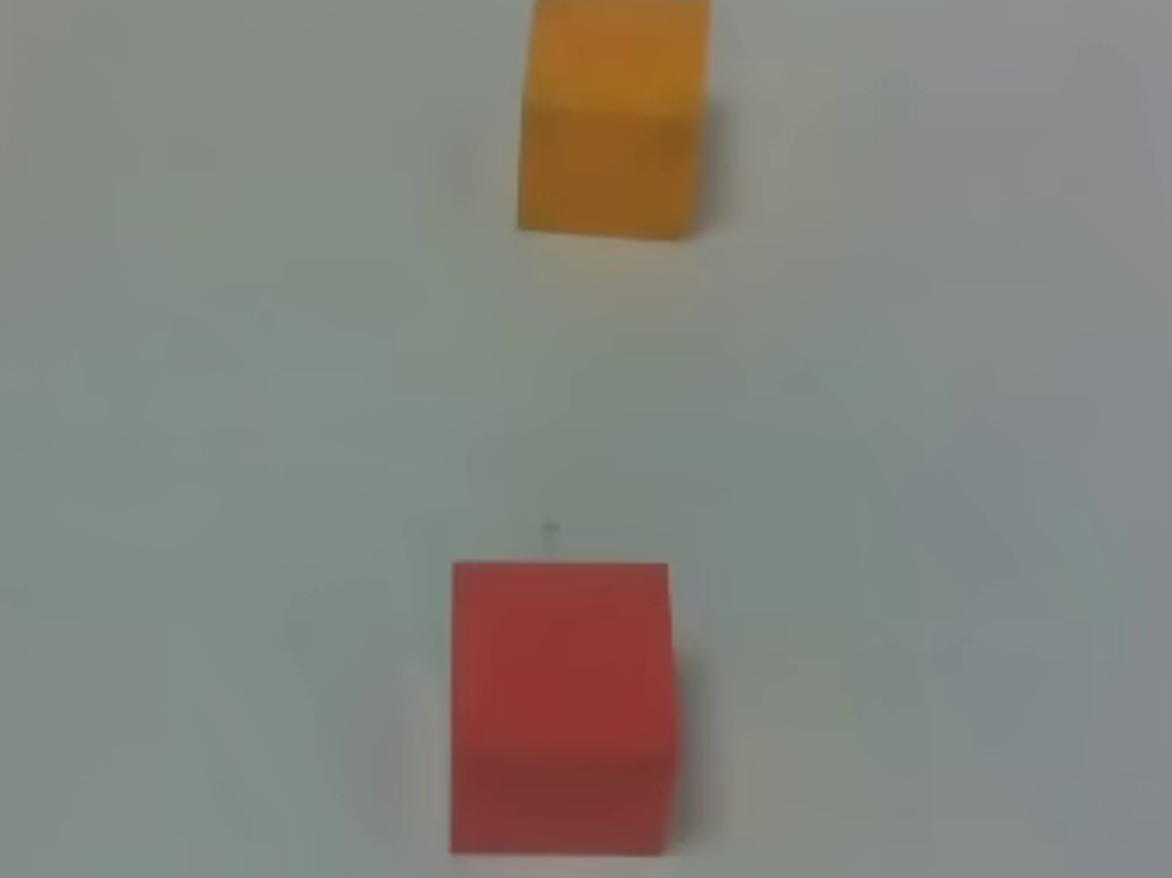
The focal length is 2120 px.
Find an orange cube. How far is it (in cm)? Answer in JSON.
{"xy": [620, 113], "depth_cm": 47.5}
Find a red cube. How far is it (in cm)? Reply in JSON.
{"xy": [565, 708], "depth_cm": 37.1}
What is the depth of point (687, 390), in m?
0.48
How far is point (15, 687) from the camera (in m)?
0.42
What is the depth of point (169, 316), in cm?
48.6
